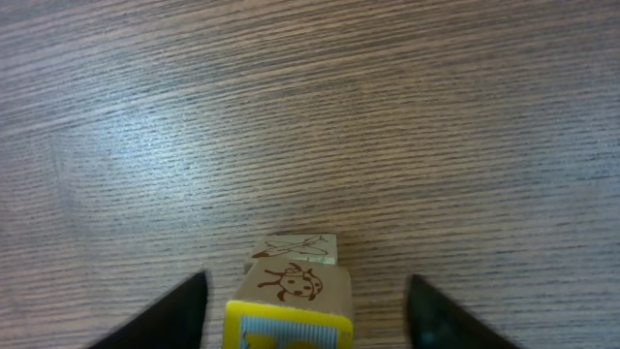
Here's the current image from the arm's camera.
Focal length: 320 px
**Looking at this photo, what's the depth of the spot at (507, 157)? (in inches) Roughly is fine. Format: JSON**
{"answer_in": 5}

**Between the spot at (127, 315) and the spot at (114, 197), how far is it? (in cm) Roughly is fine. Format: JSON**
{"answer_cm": 5}

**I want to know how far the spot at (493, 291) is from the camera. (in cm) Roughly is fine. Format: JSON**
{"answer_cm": 13}

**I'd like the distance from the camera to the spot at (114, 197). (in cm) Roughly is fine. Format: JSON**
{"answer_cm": 14}

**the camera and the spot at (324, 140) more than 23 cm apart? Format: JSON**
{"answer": false}

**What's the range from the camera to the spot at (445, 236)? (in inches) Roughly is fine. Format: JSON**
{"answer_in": 5}

